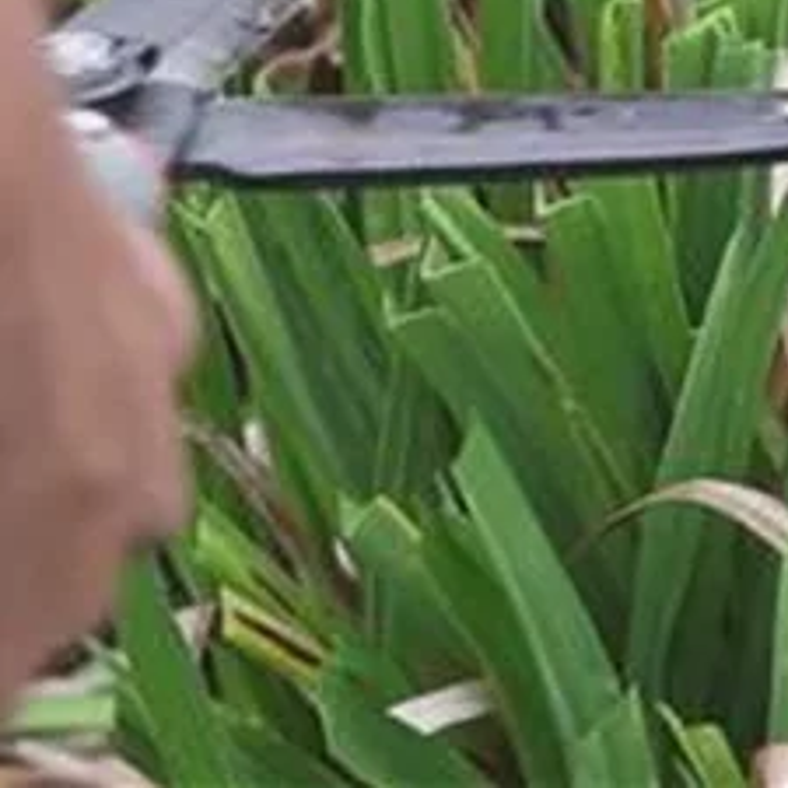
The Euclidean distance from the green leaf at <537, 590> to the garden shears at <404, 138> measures 0.16 metres.
